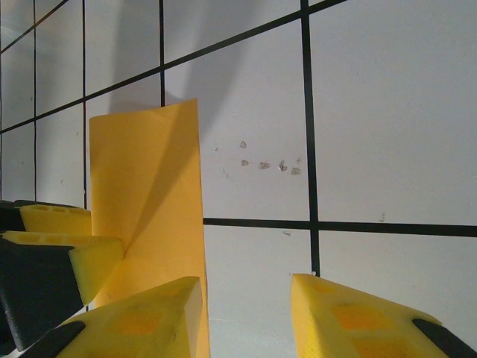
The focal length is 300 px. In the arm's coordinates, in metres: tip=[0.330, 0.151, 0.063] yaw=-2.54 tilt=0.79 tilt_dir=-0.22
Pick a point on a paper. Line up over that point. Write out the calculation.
Paper: at (149, 186)
Where the gripper would land: (308, 263)
Gap right in the picture ~ -0.111 m
Gap up in the picture ~ 0.042 m
Picture right, in the arm's axes = (cos(yaw), sin(yaw)) = (cos(-2.54), sin(-2.54)) = (-0.824, -0.566)
Picture up, in the arm's axes = (-sin(yaw), cos(yaw)) = (0.566, -0.824)
Move = gap right * picture right + gap up * picture up = -0.111 * (-0.824, -0.566) + 0.042 * (0.566, -0.824) = (0.115, 0.028) m
New position = tip + move = (0.330, 0.151) + (0.115, 0.028) = (0.445, 0.179) m
Distance to move = sqrt(0.115**2 + 0.028**2) = 0.118 m
Lined up before moving (within 0.02 m)? 0.118 >= 0.02, so no
